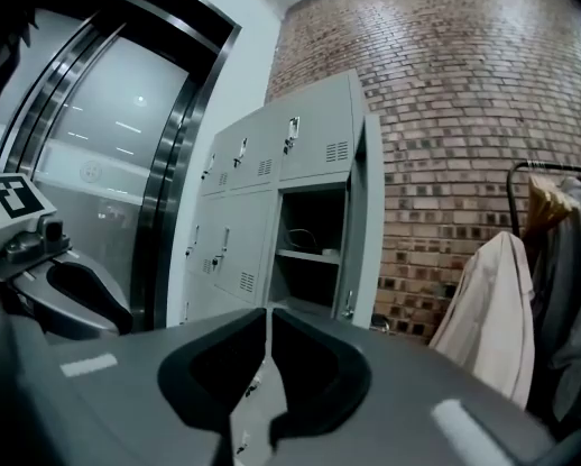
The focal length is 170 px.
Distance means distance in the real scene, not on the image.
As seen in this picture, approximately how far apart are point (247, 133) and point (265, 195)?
1.301 feet

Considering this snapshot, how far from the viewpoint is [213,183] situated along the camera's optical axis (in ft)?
2.733

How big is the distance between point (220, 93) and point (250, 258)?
4.143 ft

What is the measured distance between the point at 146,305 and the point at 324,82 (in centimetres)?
154.5

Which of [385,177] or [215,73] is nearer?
[385,177]

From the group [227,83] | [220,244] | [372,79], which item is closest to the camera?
[220,244]

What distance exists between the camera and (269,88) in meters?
1.369

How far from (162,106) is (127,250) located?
1.024 m

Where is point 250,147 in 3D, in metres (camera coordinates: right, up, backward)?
(-0.176, 0.390, -0.702)

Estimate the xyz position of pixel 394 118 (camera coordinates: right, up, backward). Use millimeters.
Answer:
(586, 609, -751)

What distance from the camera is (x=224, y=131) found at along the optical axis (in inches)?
34.39

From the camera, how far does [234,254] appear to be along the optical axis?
654 millimetres

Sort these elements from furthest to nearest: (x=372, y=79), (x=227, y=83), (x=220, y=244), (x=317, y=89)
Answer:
(x=227, y=83) → (x=372, y=79) → (x=220, y=244) → (x=317, y=89)

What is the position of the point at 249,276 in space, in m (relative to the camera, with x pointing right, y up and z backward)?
(-0.147, -0.161, -0.596)

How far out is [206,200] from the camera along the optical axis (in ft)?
2.762

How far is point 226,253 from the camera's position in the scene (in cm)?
68.7

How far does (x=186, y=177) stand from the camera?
0.855m

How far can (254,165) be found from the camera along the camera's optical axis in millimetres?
666

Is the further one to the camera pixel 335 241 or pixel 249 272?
pixel 335 241

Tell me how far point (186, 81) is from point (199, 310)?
1649 mm

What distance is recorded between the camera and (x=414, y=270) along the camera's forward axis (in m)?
0.651

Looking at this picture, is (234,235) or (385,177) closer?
(234,235)

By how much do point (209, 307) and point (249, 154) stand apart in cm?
73.3
